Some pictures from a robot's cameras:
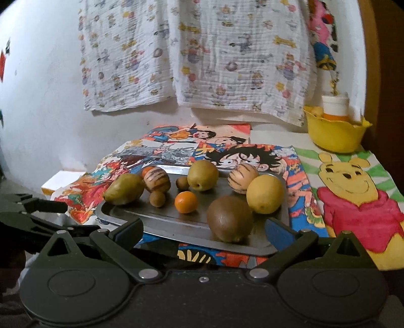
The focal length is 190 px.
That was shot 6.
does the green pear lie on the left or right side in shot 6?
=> left
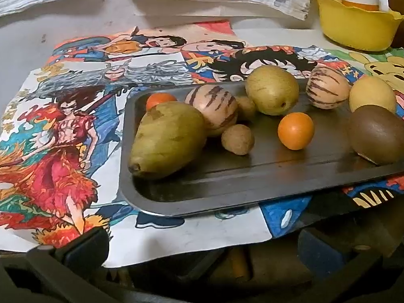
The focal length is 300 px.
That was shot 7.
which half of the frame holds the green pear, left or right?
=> right
